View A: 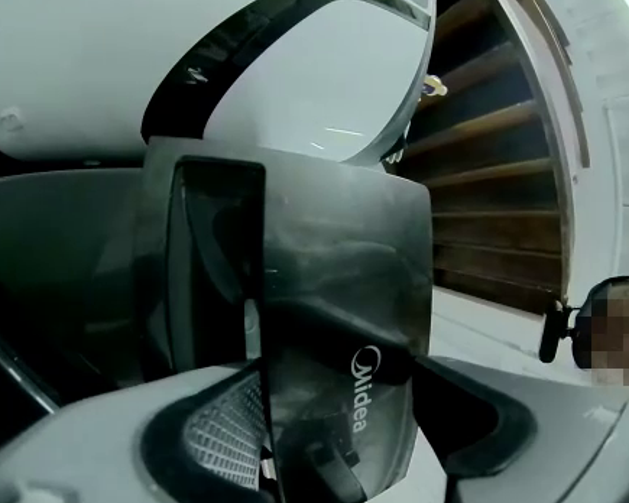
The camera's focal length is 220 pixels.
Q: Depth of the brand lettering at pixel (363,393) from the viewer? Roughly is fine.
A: Estimated at 9 cm.
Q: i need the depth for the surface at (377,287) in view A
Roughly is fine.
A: Maybe 9 cm.
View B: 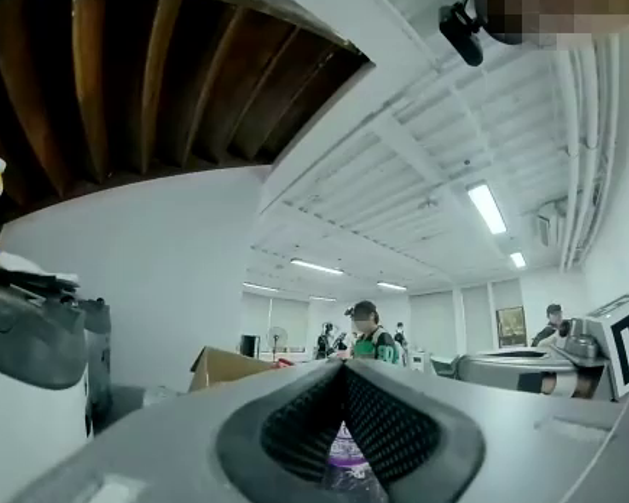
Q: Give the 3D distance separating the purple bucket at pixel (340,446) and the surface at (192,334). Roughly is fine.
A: Around 133 cm.
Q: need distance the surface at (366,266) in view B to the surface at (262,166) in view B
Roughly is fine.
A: About 325 cm.
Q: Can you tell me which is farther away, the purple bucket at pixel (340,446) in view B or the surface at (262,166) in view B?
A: The surface at (262,166) in view B, I'd say.
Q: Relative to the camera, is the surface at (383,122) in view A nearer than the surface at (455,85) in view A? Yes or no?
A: yes
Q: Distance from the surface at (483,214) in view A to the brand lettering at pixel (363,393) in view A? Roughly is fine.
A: 151 cm or so.
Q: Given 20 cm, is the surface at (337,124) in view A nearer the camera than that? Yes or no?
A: no
